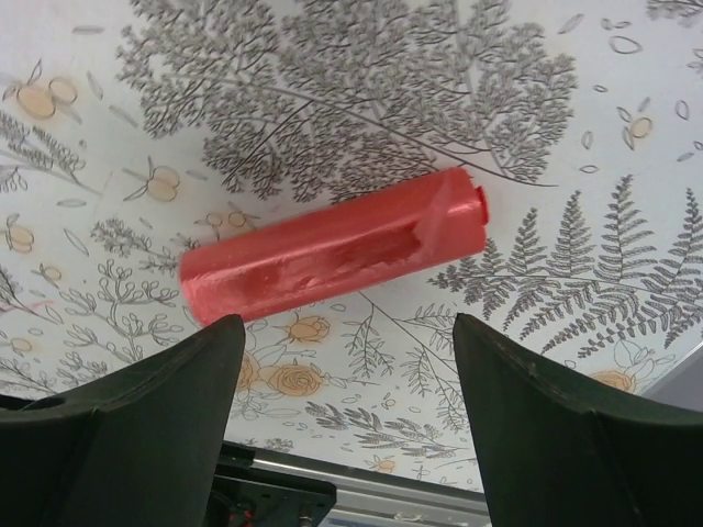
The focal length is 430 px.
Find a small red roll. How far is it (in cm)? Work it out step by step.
Location: (419, 224)
Opposite edges: (186, 297), (486, 203)
Size in pixels = sqrt((486 - 186)^2 + (297 - 203)^2) = 314 px
Real size ≈ 11.9 cm
Distance = focal length * real size / size in pixels = 430 * 11.9 / 314 = 16.3 cm
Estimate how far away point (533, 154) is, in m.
0.16
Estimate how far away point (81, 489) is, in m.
0.06
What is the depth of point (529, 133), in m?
0.16
